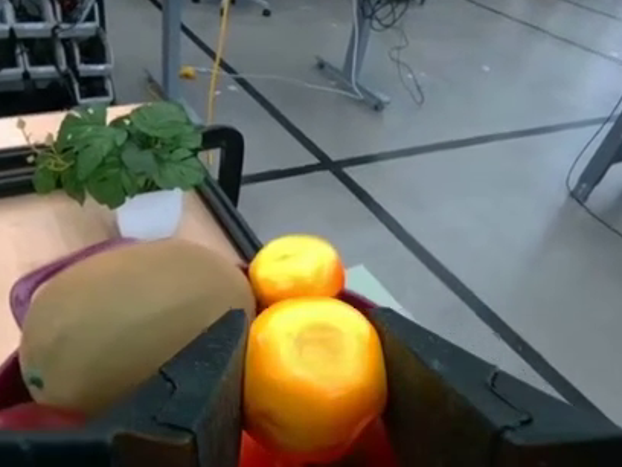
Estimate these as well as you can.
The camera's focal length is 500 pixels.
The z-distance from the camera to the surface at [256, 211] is 1.974 meters.
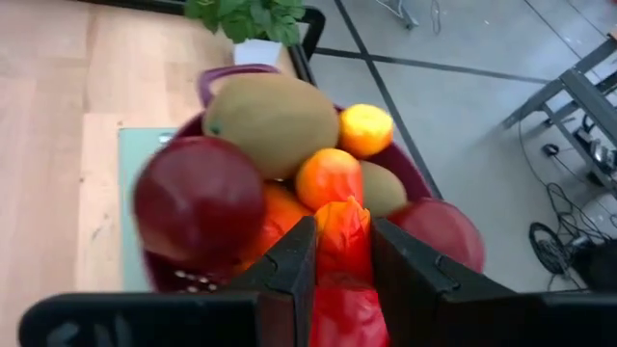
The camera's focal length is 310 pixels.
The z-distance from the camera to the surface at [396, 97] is 2.082 meters.
